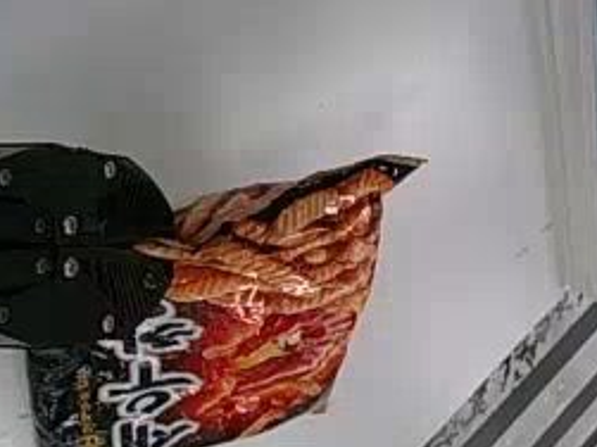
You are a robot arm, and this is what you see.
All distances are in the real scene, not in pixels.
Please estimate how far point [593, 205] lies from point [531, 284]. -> ~112 mm
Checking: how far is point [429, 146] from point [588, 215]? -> Around 209 mm.
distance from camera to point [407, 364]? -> It's about 456 mm away.
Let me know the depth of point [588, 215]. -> 456 mm from the camera.
